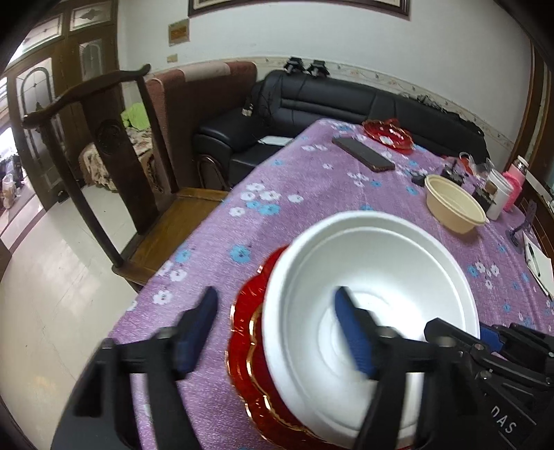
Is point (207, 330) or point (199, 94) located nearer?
point (207, 330)

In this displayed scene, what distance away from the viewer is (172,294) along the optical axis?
184mm

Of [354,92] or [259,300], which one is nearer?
[259,300]

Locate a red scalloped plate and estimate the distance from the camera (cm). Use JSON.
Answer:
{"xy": [249, 353], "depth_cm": 12.9}

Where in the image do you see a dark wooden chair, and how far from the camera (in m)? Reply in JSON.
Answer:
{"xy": [104, 149], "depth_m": 0.398}

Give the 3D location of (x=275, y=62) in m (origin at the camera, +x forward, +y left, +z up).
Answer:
(1.329, 0.006, 1.398)

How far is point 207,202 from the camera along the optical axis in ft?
2.37

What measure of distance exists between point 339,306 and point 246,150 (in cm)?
122.6

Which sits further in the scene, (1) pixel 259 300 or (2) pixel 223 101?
(2) pixel 223 101

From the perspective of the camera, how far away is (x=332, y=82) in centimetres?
117.7

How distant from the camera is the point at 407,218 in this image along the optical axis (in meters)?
0.29

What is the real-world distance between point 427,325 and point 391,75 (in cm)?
174.0

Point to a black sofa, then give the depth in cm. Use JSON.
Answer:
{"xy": [346, 100], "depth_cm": 116.2}

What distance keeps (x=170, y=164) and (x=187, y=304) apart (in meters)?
0.67

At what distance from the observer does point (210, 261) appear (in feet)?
0.70

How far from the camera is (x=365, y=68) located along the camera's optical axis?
1125 millimetres

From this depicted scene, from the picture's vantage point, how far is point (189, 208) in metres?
0.69

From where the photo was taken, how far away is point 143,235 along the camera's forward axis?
599 mm

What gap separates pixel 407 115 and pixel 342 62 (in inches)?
24.85

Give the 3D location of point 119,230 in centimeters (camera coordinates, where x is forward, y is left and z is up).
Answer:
(126.0, 116.3, 2.3)
